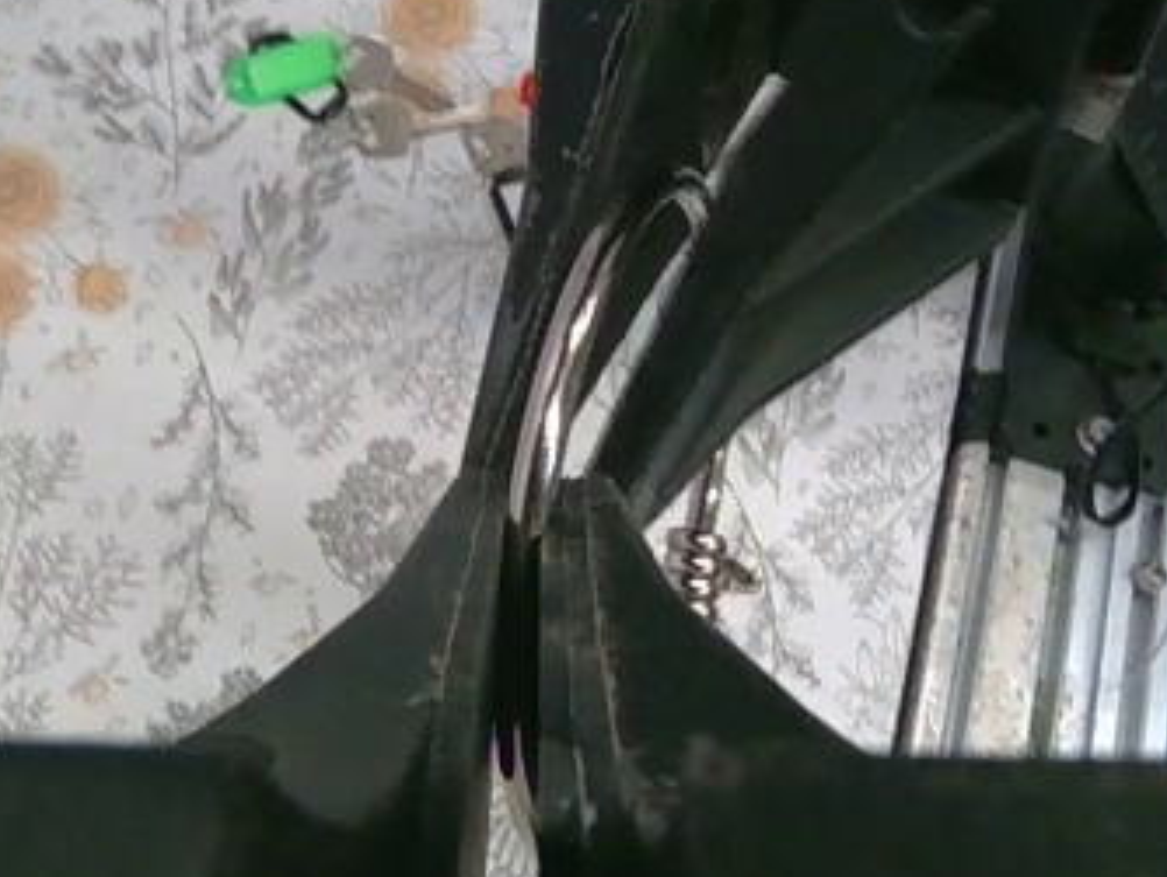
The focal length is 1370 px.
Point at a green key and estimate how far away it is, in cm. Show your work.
Position in the image: (274, 75)
Endpoints: (227, 88), (344, 52)
Size in pixels = √((344 - 227)² + (88 - 52)²) = 122 px
Real size ≈ 4.8 cm
Depth = focal length · real size / size in pixels = 1370 · 4.8 / 122 = 53.9 cm
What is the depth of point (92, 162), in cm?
52.1
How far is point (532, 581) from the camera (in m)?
0.119
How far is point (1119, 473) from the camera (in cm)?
50.4
